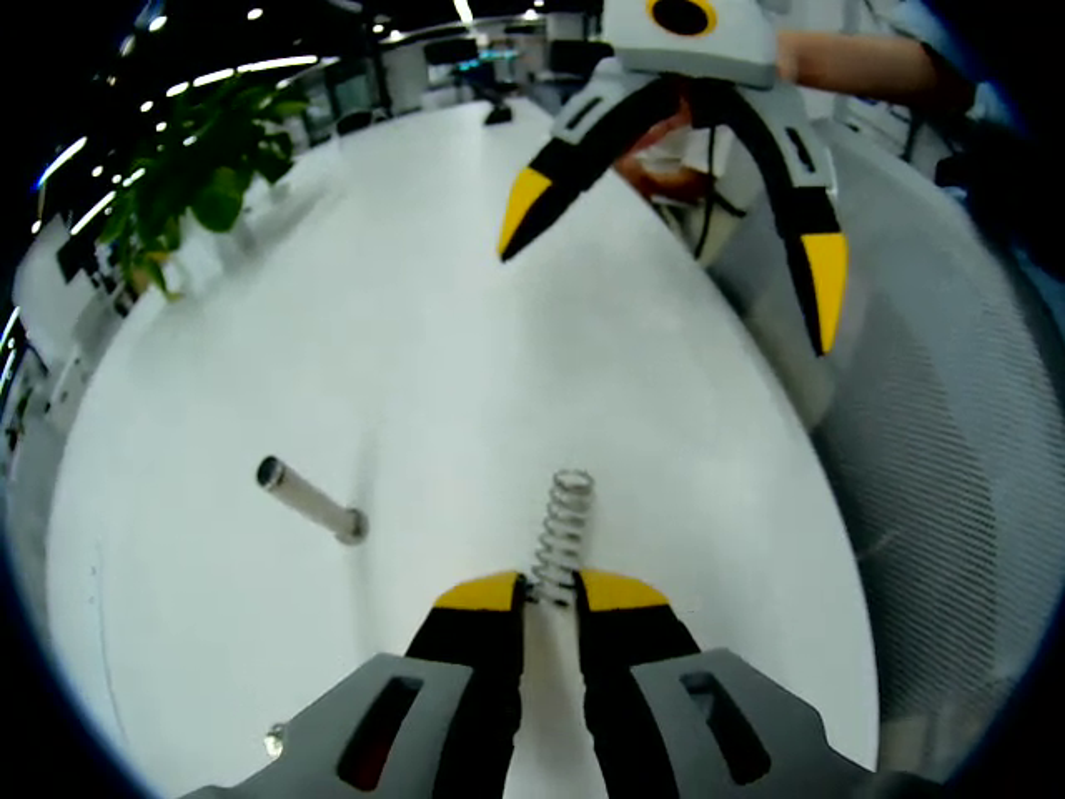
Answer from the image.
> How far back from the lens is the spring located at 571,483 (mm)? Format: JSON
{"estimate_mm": 141}
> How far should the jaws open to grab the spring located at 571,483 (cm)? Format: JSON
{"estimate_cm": 1.5}
